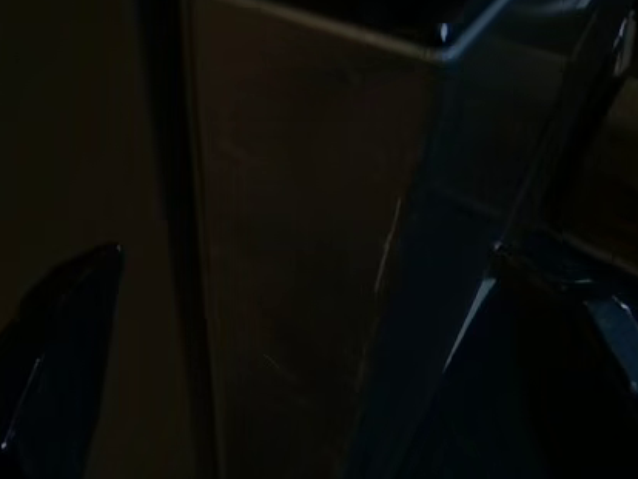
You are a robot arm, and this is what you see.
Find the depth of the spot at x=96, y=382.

9.5 cm

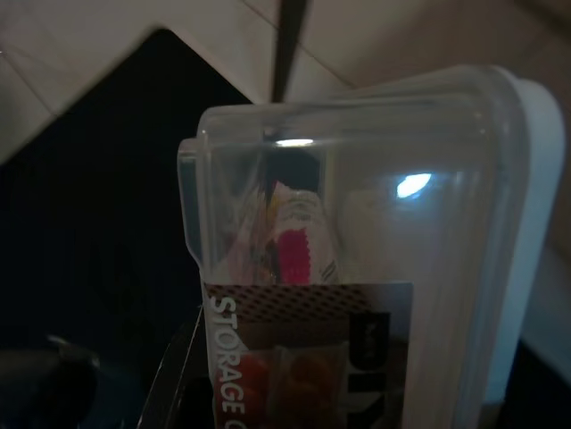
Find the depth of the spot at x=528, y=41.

87.9 cm

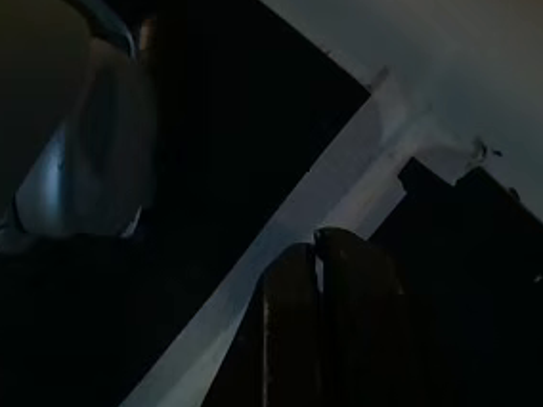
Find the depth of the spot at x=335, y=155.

62.5 cm

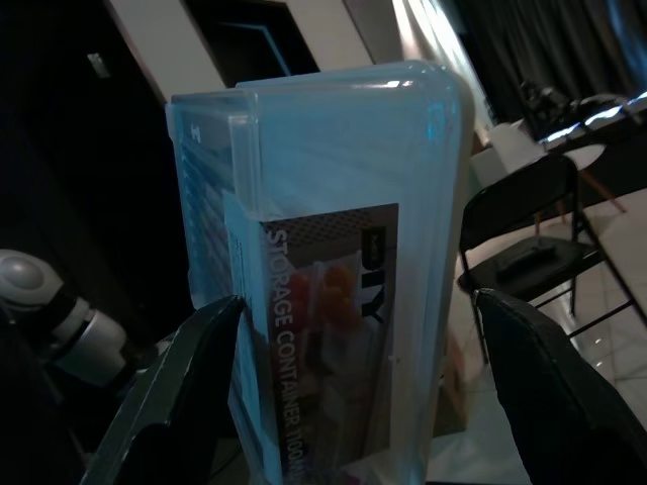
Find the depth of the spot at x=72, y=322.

37.3 cm

